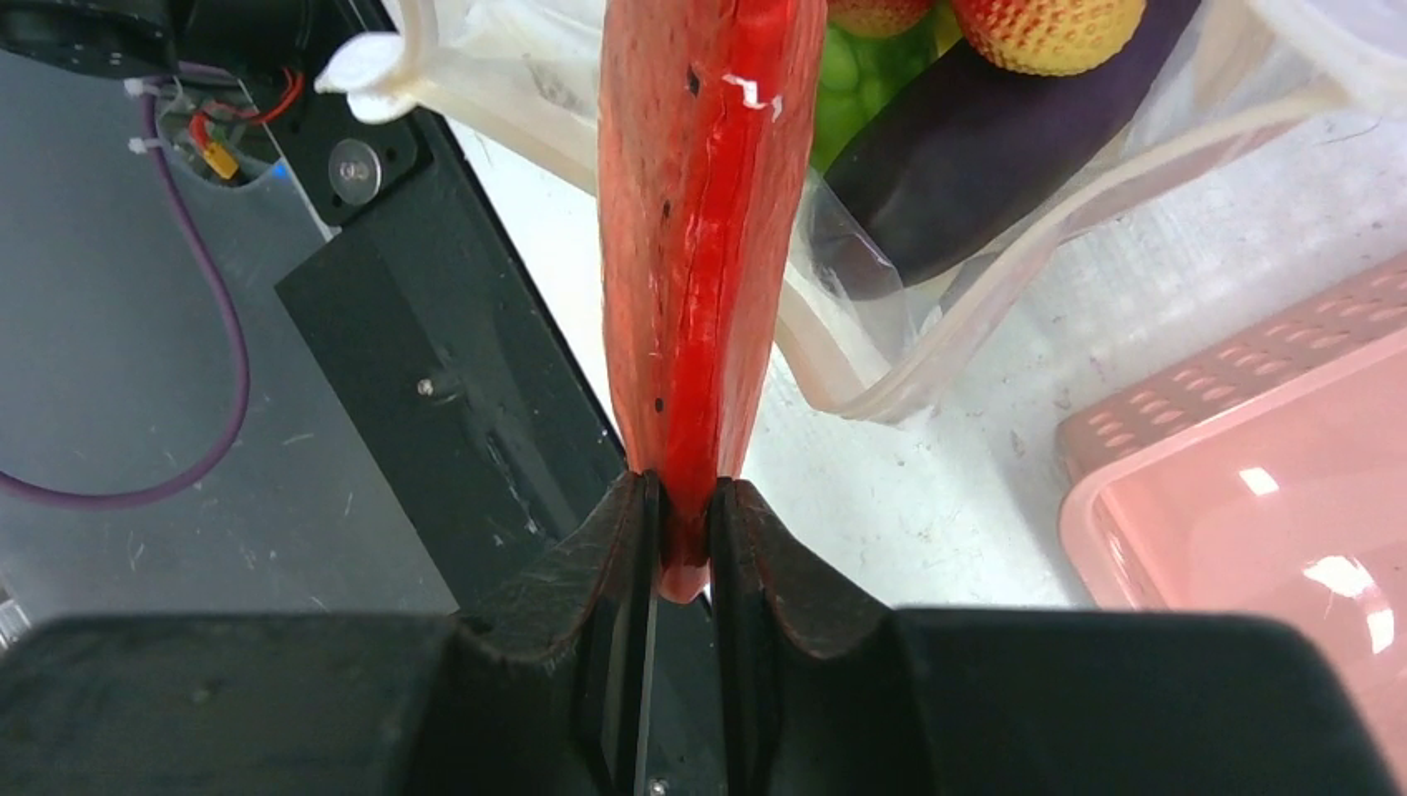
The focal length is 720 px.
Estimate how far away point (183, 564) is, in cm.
45.9
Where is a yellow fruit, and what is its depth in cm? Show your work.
Location: (1042, 37)
Opposite edges: (966, 38), (1130, 38)
Span in the image = 1130 - 966 = 164 px
Actual span ≈ 3.1 cm
Distance from the camera = focal length * actual span / span in the image = 720 * 3.1 / 164 = 13.6 cm
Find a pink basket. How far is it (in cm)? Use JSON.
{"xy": [1233, 513], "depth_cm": 26.6}
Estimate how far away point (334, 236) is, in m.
0.36
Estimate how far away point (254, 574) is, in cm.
43.9
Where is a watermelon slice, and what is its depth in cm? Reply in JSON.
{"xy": [710, 62], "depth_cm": 10.0}
